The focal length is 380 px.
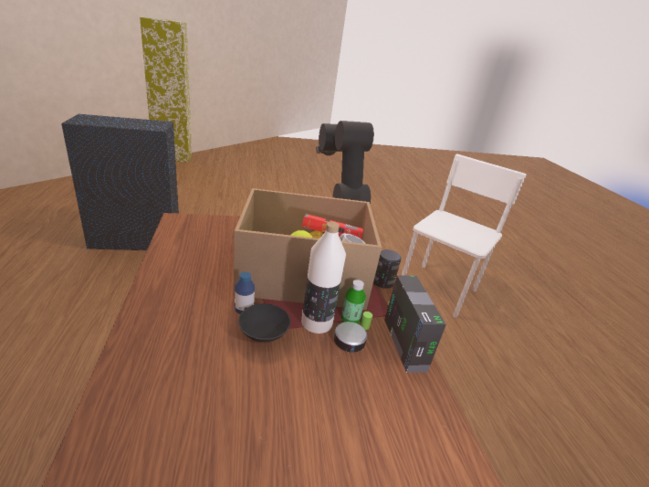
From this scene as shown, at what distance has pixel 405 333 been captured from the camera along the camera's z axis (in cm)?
96.8

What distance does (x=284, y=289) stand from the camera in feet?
3.613

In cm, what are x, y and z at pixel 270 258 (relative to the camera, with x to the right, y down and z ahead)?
(-15.0, 4.1, 104.7)

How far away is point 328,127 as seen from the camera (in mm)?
1488

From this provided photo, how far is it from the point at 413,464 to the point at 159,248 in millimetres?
991

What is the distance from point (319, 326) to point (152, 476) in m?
0.492

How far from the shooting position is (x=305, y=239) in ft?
3.341

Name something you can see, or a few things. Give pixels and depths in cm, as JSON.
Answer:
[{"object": "can", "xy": [350, 337], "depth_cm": 98.5}, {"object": "bottle", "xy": [244, 292], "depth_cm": 101.3}, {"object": "box", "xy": [413, 323], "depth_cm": 92.4}]

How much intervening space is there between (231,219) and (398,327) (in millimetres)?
827

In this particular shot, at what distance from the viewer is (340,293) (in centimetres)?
111.1

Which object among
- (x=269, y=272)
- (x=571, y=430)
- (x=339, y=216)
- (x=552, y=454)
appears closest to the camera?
(x=269, y=272)

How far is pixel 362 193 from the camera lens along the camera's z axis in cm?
143.1

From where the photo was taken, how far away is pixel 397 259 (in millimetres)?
1213

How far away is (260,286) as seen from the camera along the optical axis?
1096mm

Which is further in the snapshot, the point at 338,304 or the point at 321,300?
the point at 338,304

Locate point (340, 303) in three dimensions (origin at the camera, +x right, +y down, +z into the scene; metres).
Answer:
(0.048, 0.180, 1.130)

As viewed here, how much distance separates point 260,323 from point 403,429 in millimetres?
436

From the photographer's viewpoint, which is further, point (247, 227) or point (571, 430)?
point (571, 430)
